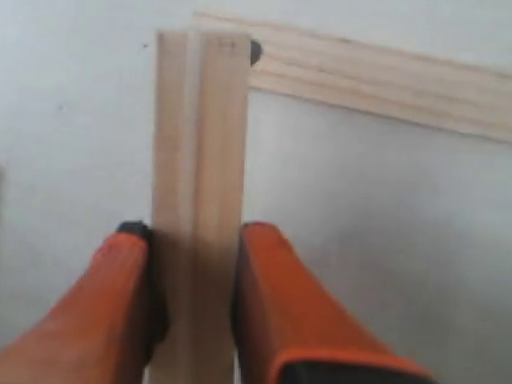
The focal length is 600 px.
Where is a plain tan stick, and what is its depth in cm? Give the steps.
Position in the image: (203, 68)
Opposite edges: (154, 226), (237, 230)
Size in the image = √((237 - 154)² + (230 - 226)²) = 83 px
Real size ≈ 1.4 cm
Distance from the camera = focal length · real size / size in the image = 600 · 1.4 / 83 = 10.1 cm
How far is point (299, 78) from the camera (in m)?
0.158
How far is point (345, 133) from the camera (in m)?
0.157
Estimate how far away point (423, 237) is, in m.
0.155
